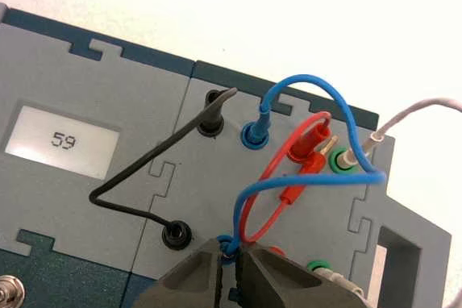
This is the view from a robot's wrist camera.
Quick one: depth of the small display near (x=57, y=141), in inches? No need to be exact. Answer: 7
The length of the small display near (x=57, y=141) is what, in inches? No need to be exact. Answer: 2
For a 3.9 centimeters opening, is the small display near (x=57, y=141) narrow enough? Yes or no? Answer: Yes.
